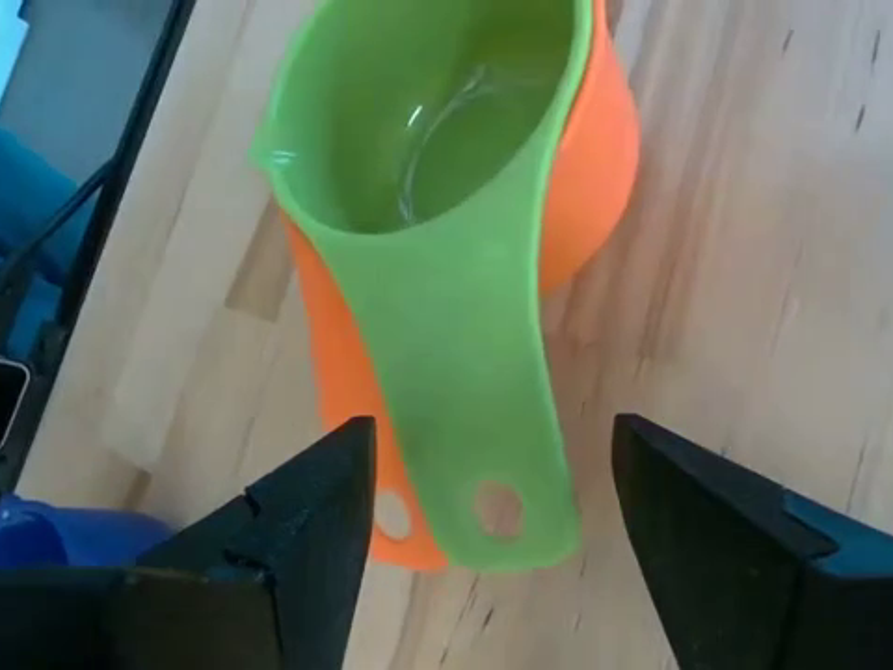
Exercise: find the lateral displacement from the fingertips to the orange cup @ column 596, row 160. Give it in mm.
Right 20mm.

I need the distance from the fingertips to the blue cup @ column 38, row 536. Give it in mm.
179mm.

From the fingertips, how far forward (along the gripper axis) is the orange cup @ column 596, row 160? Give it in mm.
31mm.

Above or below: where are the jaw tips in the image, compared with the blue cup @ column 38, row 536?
Above.

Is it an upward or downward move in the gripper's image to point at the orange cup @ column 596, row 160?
Up.

